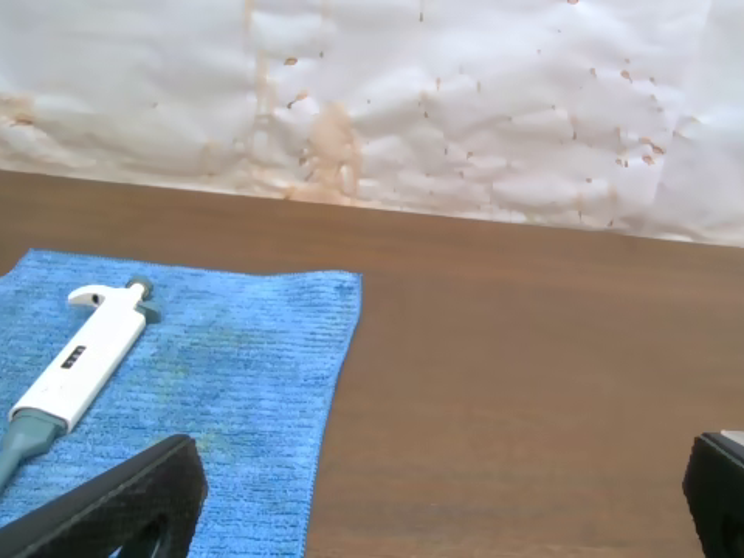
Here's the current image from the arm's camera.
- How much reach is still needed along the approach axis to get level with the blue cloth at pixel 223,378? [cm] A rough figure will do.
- 19 cm ahead.
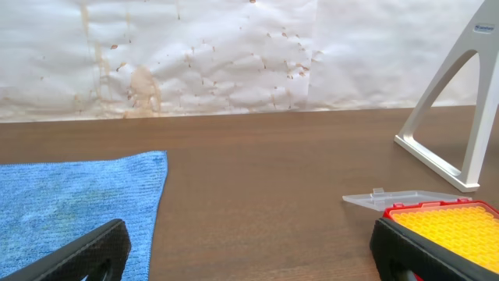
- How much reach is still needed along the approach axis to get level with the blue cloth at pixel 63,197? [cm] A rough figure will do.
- 19 cm ahead.
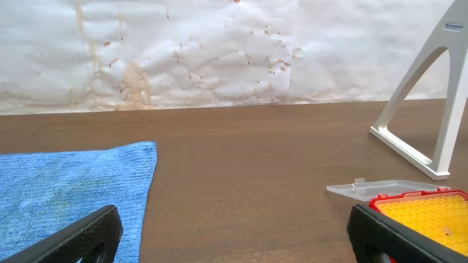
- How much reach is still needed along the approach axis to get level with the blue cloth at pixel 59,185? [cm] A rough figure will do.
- 19 cm ahead.
